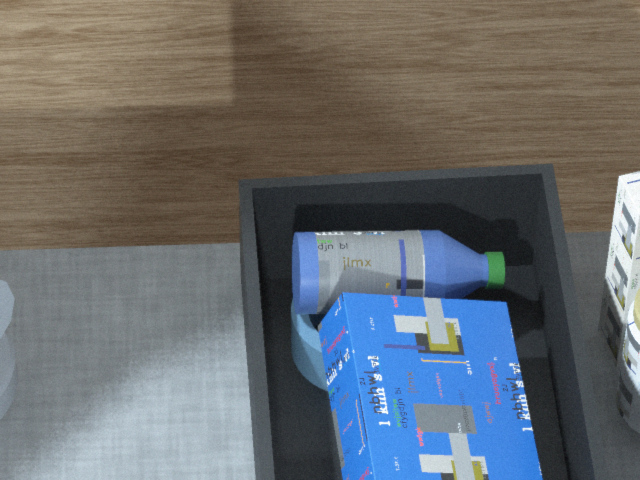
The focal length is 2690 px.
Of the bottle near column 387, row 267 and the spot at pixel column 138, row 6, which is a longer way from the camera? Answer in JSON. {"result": "spot at pixel column 138, row 6"}
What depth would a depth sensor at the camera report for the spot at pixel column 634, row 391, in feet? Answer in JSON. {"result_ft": 7.1}
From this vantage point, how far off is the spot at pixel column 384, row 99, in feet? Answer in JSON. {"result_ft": 8.7}
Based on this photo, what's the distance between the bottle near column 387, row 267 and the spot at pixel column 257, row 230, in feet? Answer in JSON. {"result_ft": 0.5}
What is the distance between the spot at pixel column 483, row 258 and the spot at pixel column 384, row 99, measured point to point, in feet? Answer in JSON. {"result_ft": 1.7}
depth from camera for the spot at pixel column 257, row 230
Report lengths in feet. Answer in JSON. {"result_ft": 7.3}
